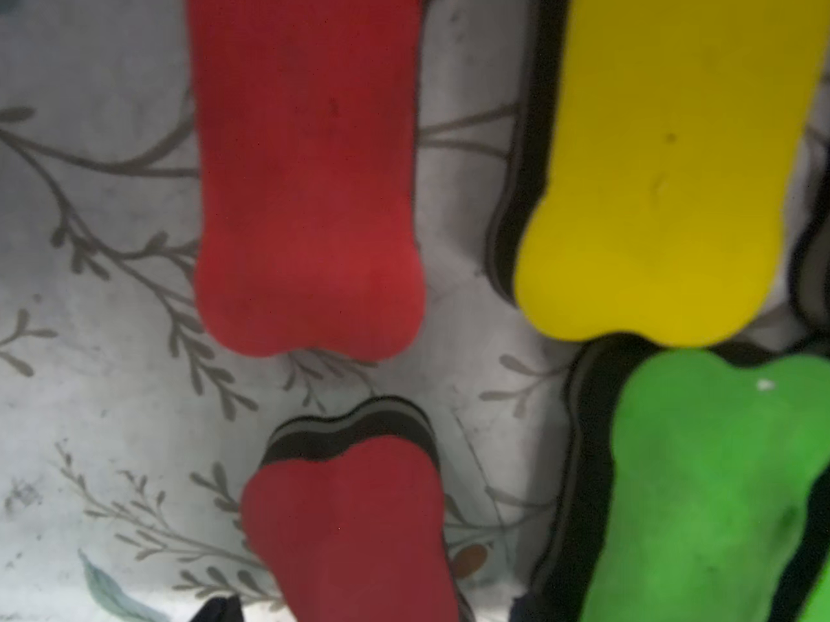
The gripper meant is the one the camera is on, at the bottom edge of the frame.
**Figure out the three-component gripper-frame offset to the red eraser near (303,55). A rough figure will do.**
1 cm left, 10 cm up and 1 cm forward.

